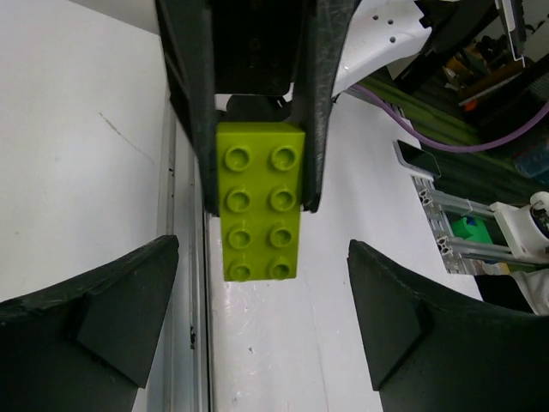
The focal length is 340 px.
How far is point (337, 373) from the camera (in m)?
0.444
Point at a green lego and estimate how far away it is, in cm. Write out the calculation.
Pixel: (260, 154)
Opposite edges: (220, 202), (300, 202)
Apparent size = 300 − 220 = 80 px
Real size ≈ 3.0 cm
Distance = focal length × real size / apparent size = 340 × 3.0 / 80 = 12.8 cm
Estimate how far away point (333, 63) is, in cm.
12.1
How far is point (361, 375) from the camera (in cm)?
46.1
